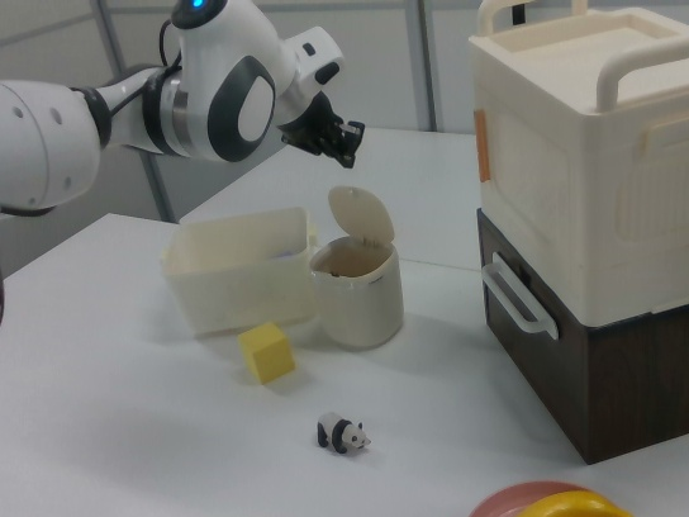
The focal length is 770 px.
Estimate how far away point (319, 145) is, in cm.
105.4
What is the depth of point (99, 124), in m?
0.666
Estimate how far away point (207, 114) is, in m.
0.802
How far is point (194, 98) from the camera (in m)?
0.807
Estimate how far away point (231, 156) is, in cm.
83.7
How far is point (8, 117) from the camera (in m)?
0.593
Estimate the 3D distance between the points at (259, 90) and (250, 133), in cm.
4.7
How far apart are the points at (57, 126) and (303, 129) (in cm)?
39.2
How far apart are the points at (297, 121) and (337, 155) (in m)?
0.132
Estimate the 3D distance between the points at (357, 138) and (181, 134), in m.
0.261
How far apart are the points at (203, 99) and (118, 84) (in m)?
0.118
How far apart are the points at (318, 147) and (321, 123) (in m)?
0.079
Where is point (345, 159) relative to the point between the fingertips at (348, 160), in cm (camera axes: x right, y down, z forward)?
-0.4, 0.3, -2.6
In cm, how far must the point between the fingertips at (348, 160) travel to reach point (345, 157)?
2.6
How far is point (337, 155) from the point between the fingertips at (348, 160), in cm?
4.3
